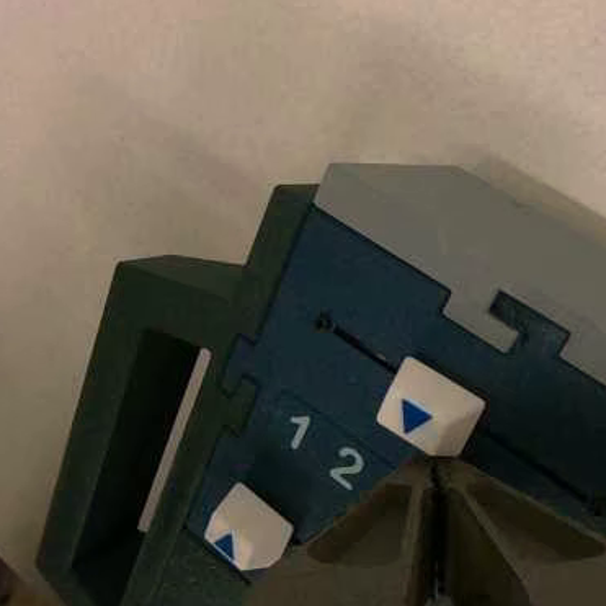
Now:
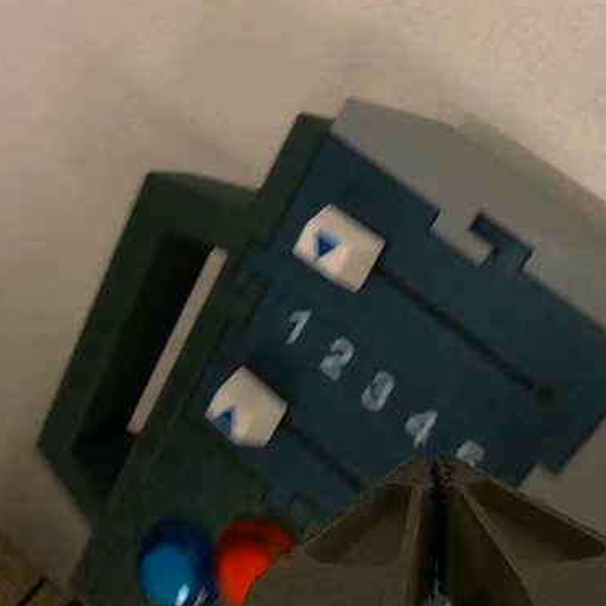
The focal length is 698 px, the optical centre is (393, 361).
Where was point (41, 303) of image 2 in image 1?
[49, 341]
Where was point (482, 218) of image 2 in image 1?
moved
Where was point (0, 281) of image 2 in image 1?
[6, 320]
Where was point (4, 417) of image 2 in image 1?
[18, 463]
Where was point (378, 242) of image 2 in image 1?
moved
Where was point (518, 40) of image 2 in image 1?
[563, 22]
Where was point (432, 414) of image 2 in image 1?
hidden
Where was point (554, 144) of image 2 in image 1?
out of view
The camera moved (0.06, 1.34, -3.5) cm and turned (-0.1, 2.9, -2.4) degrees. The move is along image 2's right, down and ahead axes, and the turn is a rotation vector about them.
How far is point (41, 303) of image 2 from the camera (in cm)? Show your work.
In image 1: (49, 341)
Lens distortion: small
Without the rotation = (49, 341) rotated by (0.1, -2.9, 2.4) degrees = (5, 324)
Parallax in x = 5 − 41 = -36 px
Pixels from centre = 5 − 393 = -388 px
Depth = (focal length × move right − pixels from centre × move ahead) / parallax = (698 × 0.06 − (-388) × (-3.5)) / (-36) = (41.88 − 1358) / (-36) = -1316.12 / (-36) = 36.6 cm
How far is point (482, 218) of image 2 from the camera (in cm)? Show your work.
In image 1: it moved, so can't triangulate
Depth ≈ 17.3 cm
